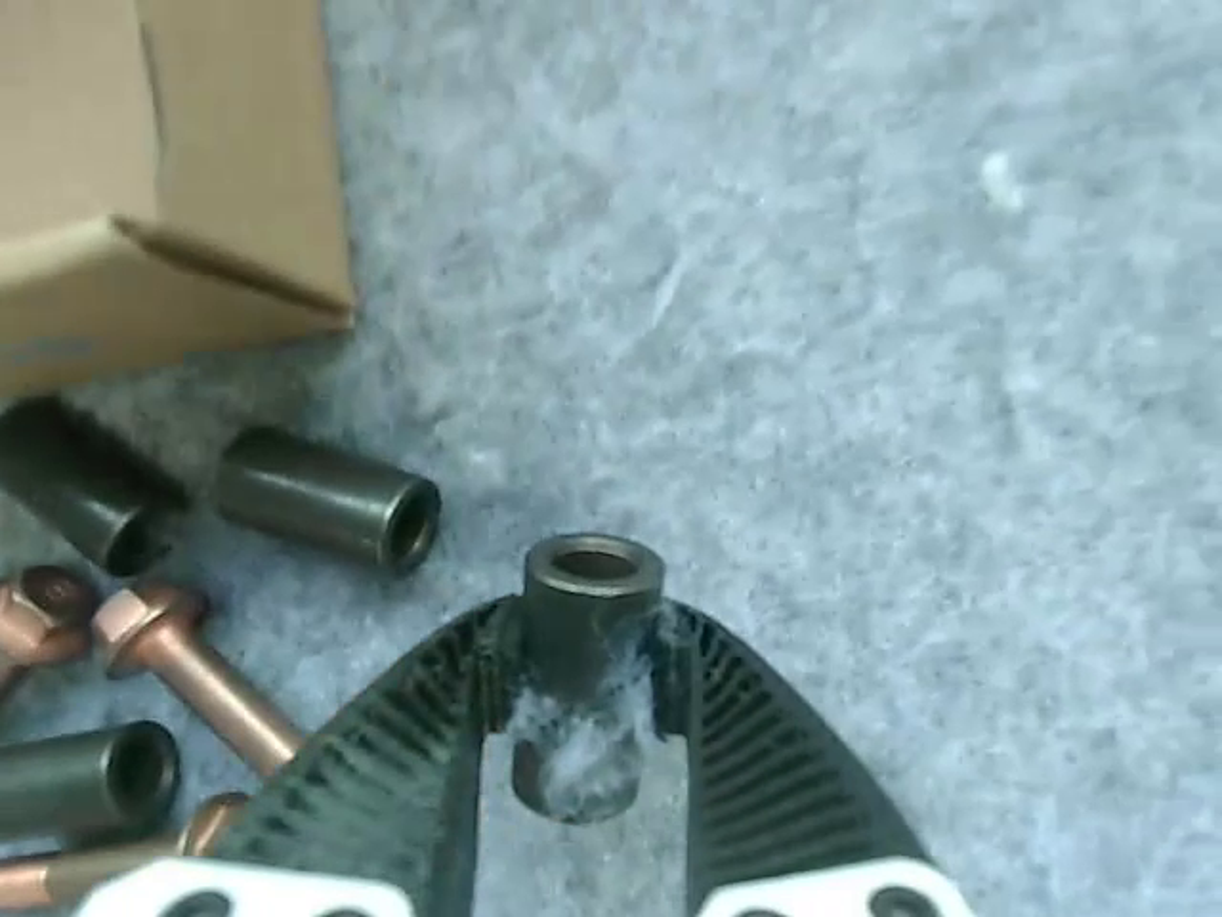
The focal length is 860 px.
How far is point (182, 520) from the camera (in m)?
0.165
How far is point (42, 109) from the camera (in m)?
0.109
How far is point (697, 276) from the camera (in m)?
0.144
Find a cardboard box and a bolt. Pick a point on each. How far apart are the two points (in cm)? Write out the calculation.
Cardboard box: pixel (172, 201), depth ~ 11.0 cm
Bolt: pixel (146, 621), depth ~ 15.2 cm
Difference in the image plane ~ 6.7 cm
Depth difference = 15.2 - 11.0 = 4.2 cm
Straight-line distance = sqrt(difference in the image plane**2 + depth difference**2) = sqrt(6.7**2 + 4.2**2) = 7.9 cm
